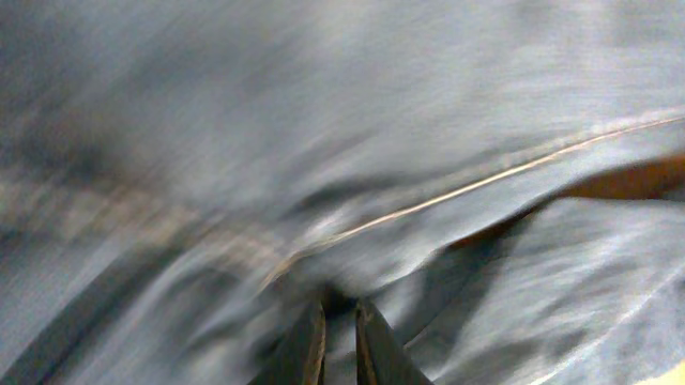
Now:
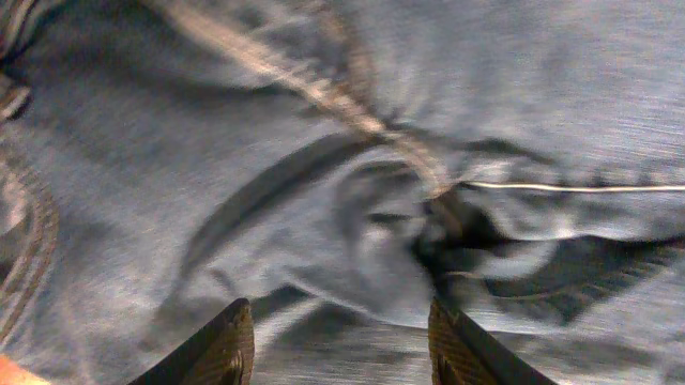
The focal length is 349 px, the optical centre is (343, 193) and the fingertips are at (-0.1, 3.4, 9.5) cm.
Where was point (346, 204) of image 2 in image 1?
[172, 328]
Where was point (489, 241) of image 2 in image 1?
[350, 302]
